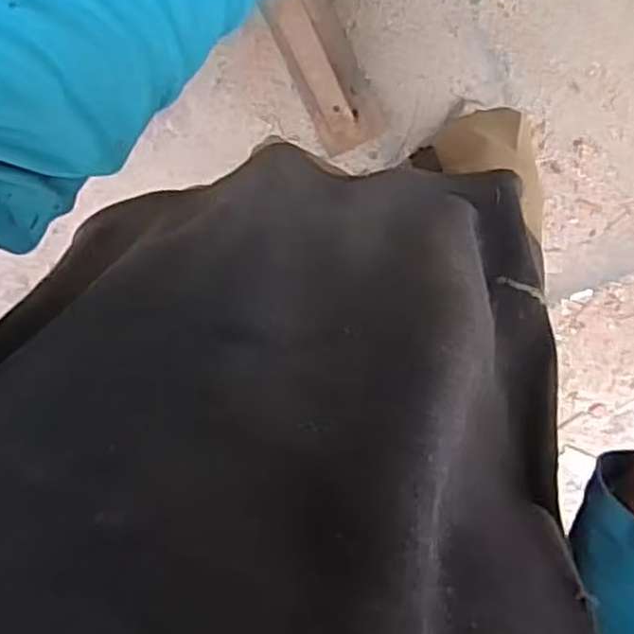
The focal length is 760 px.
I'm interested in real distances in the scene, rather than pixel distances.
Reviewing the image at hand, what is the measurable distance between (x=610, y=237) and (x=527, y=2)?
1.362 feet

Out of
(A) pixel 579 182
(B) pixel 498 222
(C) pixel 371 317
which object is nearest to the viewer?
(C) pixel 371 317

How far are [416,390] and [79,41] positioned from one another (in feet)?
0.581

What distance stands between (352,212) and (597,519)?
0.209m

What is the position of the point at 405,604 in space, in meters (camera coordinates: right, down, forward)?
(0.021, 0.065, 0.190)

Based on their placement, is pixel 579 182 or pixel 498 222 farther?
pixel 579 182

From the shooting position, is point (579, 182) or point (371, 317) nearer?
point (371, 317)

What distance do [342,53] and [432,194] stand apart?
0.713m

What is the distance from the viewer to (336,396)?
0.842ft

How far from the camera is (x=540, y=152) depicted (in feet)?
4.029

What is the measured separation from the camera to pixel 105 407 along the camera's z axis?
0.726 ft

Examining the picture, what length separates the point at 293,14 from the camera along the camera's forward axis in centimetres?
104.1

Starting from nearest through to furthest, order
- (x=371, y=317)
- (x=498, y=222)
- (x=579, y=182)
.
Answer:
(x=371, y=317)
(x=498, y=222)
(x=579, y=182)

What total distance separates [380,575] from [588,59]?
118.2 cm

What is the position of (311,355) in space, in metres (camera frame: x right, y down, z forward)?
(-0.001, 0.012, 0.281)

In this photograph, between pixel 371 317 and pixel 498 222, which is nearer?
pixel 371 317

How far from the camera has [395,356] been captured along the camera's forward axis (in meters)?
0.296

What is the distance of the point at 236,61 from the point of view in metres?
1.222

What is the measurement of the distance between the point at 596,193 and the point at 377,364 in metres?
1.067

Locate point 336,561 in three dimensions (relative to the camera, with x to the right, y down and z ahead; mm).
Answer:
(5, 56, 191)

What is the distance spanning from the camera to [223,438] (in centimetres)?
21.8

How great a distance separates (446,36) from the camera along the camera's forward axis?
119.4 cm

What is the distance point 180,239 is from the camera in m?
0.401
